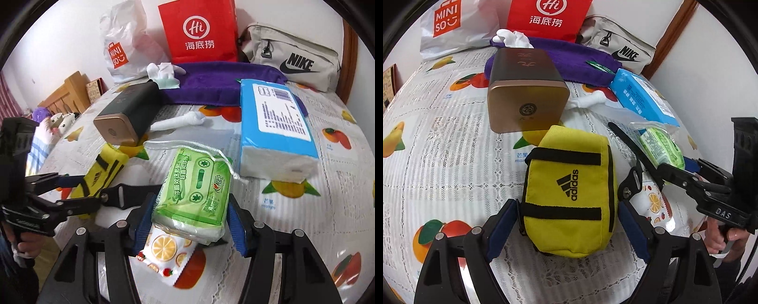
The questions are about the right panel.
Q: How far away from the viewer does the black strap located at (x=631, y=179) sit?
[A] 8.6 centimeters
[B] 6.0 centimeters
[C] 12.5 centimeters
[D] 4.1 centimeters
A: C
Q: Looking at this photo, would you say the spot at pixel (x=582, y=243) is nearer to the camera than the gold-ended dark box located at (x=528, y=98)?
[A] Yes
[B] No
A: A
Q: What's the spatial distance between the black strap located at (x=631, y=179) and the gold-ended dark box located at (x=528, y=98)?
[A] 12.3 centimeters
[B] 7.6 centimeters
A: A
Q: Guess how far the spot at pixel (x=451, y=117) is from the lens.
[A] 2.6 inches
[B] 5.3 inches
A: B
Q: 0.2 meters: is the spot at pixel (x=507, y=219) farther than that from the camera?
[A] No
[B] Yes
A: A
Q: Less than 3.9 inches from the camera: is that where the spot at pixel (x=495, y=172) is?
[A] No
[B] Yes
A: A
